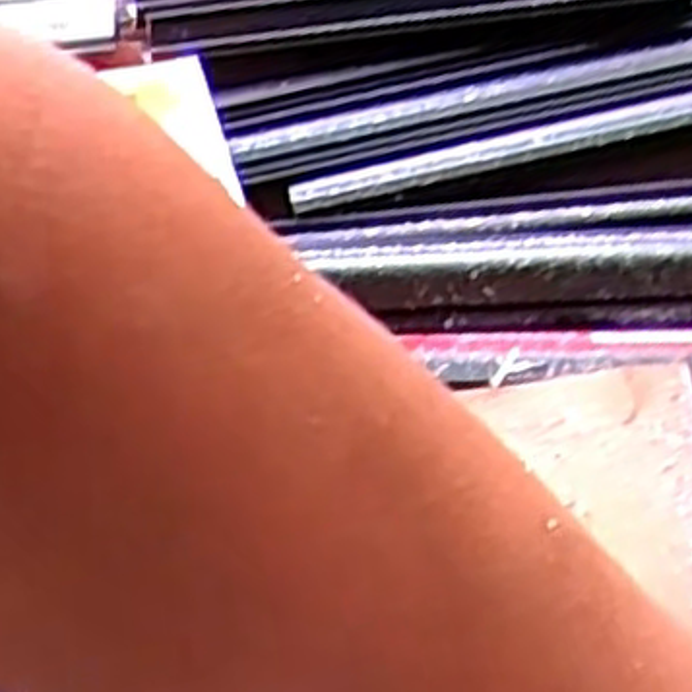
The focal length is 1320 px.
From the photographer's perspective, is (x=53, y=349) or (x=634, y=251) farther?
(x=634, y=251)

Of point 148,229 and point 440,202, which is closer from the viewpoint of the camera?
point 148,229

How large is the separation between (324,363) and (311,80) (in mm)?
445

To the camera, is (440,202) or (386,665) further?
(440,202)

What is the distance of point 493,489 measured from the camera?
247mm

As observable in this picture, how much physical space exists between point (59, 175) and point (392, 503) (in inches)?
3.24

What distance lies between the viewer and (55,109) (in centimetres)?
17.6

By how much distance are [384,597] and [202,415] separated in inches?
2.20

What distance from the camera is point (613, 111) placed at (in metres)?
0.626

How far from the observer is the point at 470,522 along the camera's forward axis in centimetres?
24.0

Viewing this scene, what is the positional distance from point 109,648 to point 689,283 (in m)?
0.401

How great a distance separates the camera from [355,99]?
63.1 centimetres

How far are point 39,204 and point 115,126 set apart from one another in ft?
0.063

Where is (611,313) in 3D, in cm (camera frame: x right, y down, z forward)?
(11.7, -1.5, 58.4)

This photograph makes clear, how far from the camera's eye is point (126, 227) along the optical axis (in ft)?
0.584

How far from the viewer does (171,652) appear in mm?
217

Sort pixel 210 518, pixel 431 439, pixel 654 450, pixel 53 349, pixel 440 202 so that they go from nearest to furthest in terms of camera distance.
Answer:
pixel 53 349 → pixel 210 518 → pixel 431 439 → pixel 654 450 → pixel 440 202

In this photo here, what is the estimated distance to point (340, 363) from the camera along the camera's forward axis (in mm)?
211

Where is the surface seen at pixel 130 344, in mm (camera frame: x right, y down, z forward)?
(-30, 0, 181)

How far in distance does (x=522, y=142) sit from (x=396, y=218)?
73mm

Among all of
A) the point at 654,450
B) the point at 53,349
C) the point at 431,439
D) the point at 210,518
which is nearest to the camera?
the point at 53,349

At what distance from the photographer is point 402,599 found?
0.229 metres

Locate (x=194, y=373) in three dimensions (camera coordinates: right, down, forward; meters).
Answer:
(-0.021, 0.004, 0.187)
